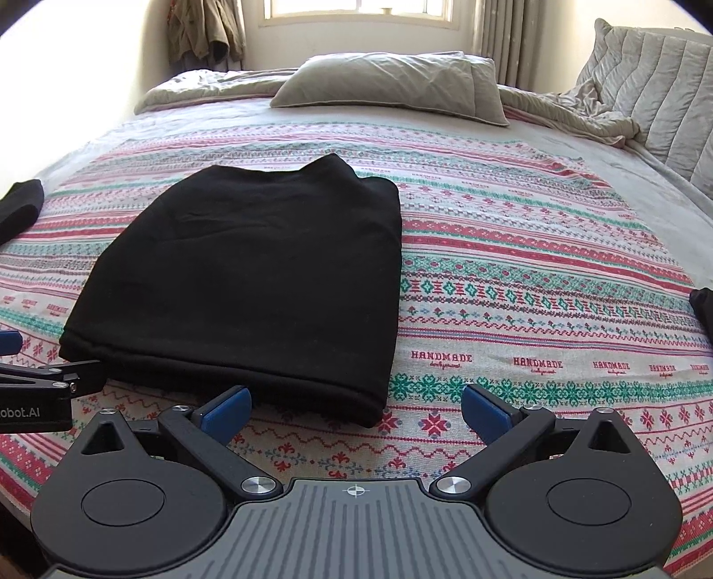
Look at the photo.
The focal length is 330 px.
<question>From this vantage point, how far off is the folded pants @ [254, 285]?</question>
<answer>About 8.3in from the camera.</answer>
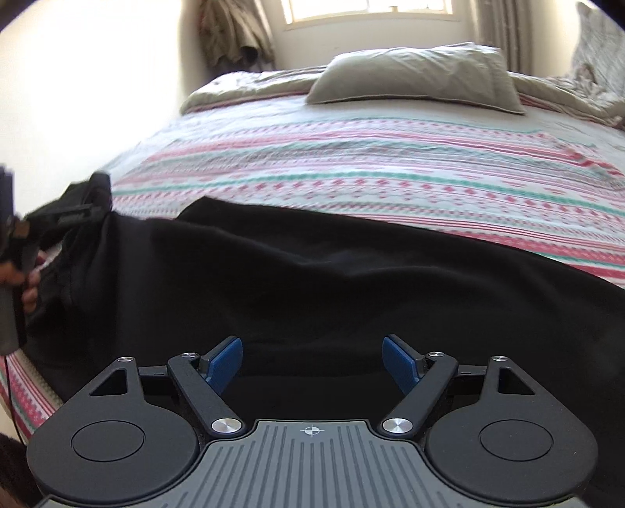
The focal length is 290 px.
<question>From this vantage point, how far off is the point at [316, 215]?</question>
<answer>About 11.2in from the camera.</answer>
